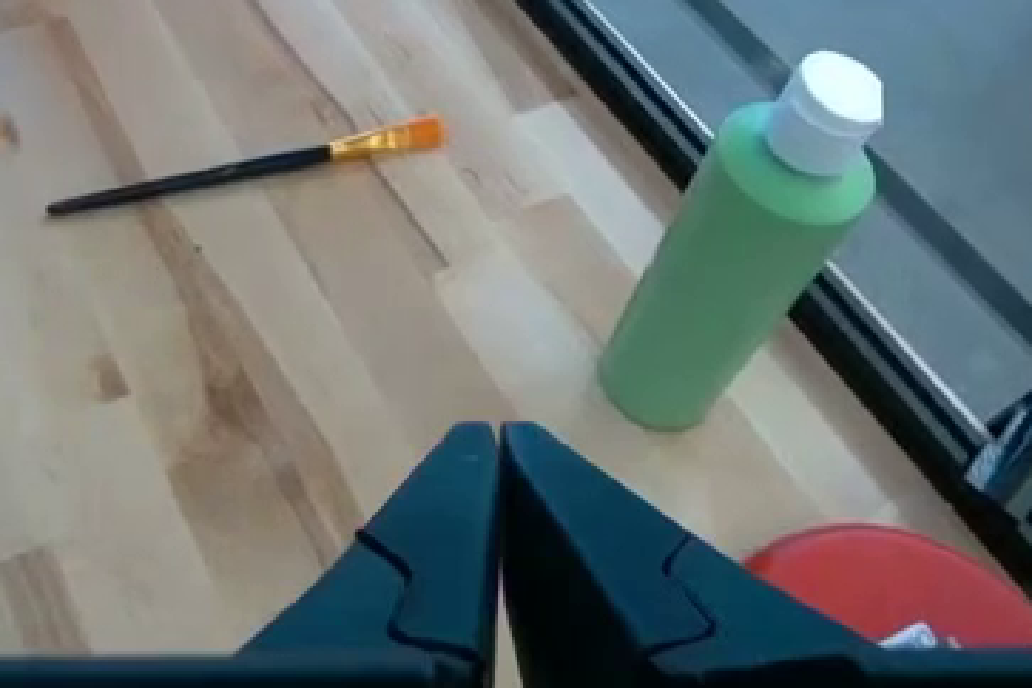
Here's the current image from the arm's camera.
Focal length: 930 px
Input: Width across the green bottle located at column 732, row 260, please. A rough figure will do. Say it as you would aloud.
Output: forty-eight millimetres
